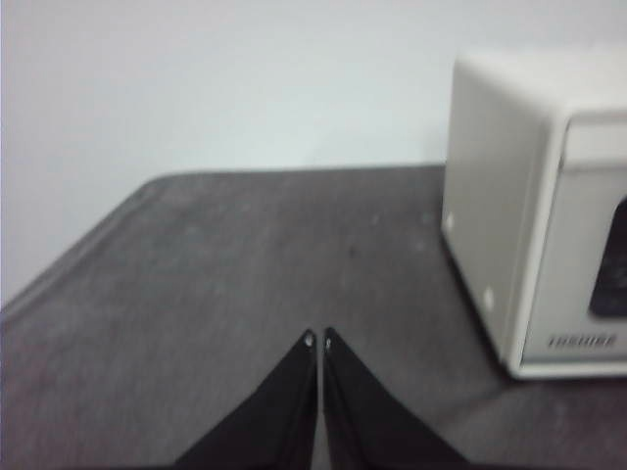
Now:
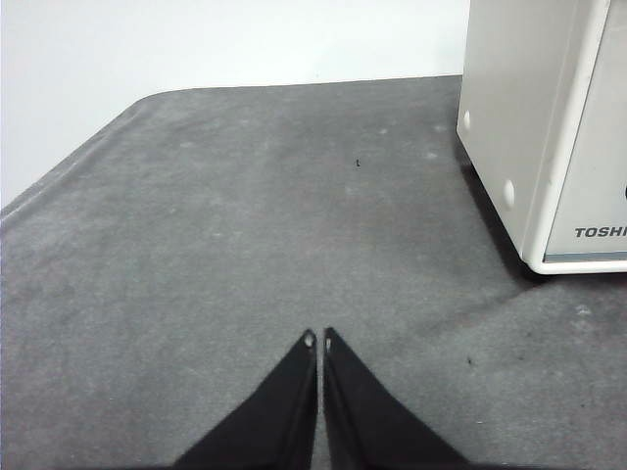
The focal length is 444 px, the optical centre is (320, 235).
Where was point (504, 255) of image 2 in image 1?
[487, 350]
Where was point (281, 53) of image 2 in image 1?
[281, 143]
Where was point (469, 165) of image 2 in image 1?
[454, 260]
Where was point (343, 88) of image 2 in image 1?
[337, 175]
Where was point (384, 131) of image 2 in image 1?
[376, 220]
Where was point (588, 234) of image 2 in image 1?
[559, 342]
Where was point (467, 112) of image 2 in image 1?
[451, 214]
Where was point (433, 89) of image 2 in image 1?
[420, 178]
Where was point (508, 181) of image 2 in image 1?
[488, 287]
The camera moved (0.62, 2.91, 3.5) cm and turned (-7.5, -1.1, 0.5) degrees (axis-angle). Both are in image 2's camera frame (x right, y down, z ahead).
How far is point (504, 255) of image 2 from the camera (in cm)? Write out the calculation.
In image 1: (487, 350)
Lens distortion: small
Without the rotation = (487, 350) rotated by (7.5, 1.1, -0.5) degrees = (493, 289)
Shift in y = 289 - 255 = 34 px
Pixels from centre = 289 - 235 = 54 px
Depth = (focal length * move down - pixels from centre * move ahead) / shift = (444 * 2.91 - 54 * 3.5) / 34 = (1292.04 - 189) / 34 = 1103.04 / 34 = 32.4 cm
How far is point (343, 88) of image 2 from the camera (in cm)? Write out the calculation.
In image 1: (337, 175)
Lens distortion: small
Without the rotation = (337, 175) rotated by (7.5, 1.1, -0.5) degrees = (345, 114)
Shift in y = 114 - 88 = 26 px
Pixels from centre = 114 - 235 = -121 px
Depth = (focal length * move down - pixels from centre * move ahead) / shift = (444 * 2.91 - (-121) * 3.5) / 26 = (1292.04 - (-423.5)) / 26 = 1715.54 / 26 = 66.0 cm
